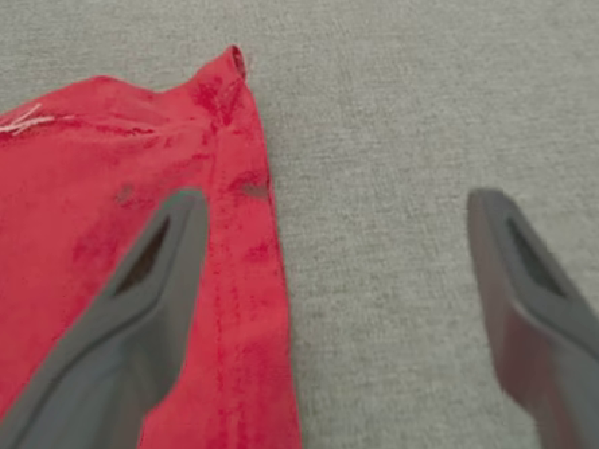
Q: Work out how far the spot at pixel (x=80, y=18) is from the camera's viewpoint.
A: About 28.5 centimeters.
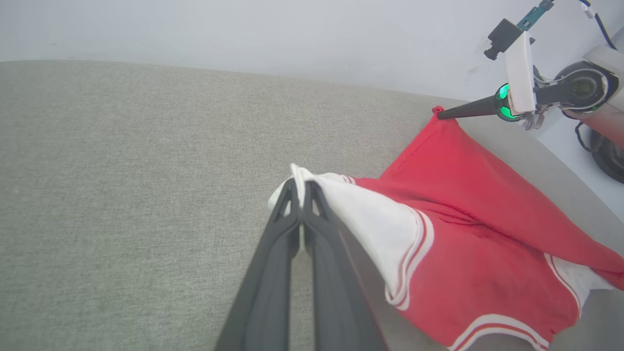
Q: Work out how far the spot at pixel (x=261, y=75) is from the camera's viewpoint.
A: About 42.5 centimeters.
